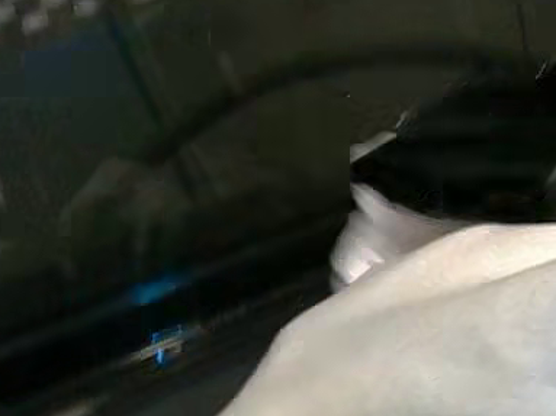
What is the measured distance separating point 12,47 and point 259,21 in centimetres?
11.5

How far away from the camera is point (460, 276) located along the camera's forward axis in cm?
6.9

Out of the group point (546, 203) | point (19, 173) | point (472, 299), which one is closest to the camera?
point (472, 299)

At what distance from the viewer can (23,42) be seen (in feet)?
0.943

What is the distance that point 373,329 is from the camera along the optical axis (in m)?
0.067

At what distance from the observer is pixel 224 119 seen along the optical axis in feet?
1.061

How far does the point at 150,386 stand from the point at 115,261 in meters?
0.069

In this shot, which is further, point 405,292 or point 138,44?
point 138,44

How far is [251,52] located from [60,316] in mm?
168

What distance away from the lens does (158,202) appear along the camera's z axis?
322mm

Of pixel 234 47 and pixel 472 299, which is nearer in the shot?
pixel 472 299

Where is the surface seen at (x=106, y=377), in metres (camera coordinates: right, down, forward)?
(-0.091, 0.091, 0.323)

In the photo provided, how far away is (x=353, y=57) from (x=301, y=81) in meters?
0.035

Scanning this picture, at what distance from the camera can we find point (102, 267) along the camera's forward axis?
319 mm

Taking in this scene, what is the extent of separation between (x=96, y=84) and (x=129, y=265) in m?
0.093

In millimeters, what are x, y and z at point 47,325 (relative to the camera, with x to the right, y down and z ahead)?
(-116, 60, 312)

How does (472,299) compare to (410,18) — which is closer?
(472,299)

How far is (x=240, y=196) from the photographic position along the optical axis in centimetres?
33.7

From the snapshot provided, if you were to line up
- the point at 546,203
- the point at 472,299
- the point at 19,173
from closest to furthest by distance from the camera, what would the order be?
1. the point at 472,299
2. the point at 546,203
3. the point at 19,173

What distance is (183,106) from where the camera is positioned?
0.315 meters

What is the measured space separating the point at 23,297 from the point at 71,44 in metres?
0.125

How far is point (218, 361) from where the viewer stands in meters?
0.326

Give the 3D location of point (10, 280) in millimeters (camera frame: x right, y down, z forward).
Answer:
(-129, 36, 304)
